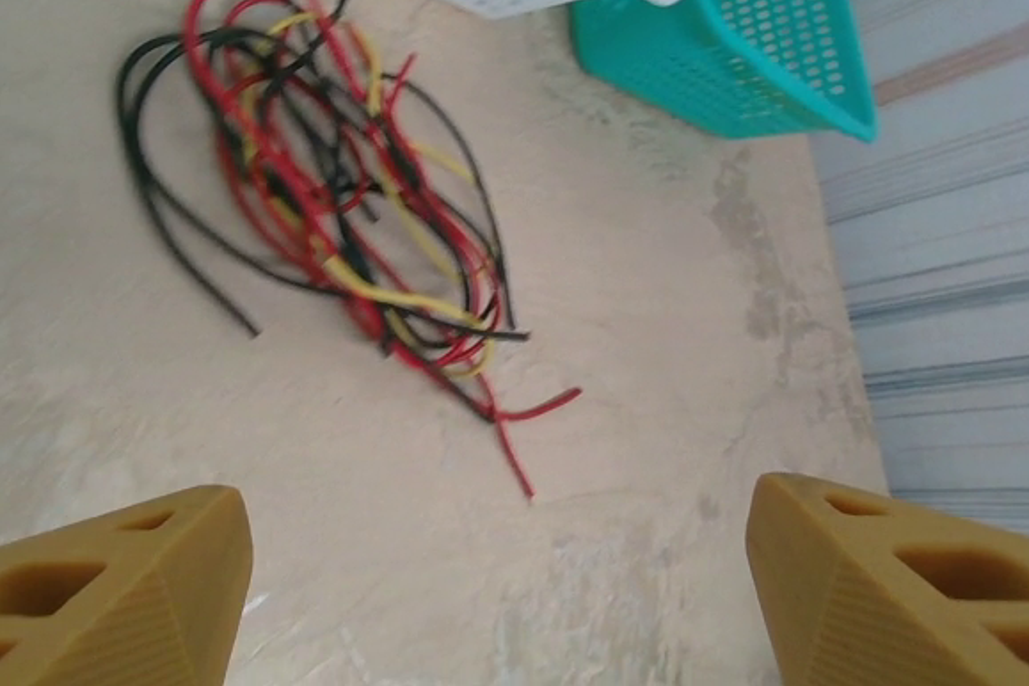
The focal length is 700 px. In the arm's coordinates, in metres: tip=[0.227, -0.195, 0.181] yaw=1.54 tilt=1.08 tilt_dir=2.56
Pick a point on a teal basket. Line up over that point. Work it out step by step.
Teal basket: pixel (756, 55)
Going straight down, the gripper lands at: (101, 522)
Gap right in the image ≈ 0.250 m
Gap up in the image ≈ 0.246 m
Image right, in the arm's axes = (cos(yaw), sin(yaw)) = (cos(1.54), sin(1.54)) = (0.031, 1.000)
Image up, in the arm's axes = (-sin(yaw), cos(yaw)) = (-1.000, 0.031)
Move = gap right × image right + gap up × image up = 0.250 × (0.031, 1.000) + 0.246 × (-1.000, 0.031) = (-0.238, 0.258) m
Target = tip + move = (0.227, -0.195) + (-0.238, 0.258) = (-0.011, 0.063) m
Distance to move = √((-0.238)² + 0.258²) = 0.351 m
Lined up before moving (within 0.02 m)? 0.351 ≥ 0.02, so no
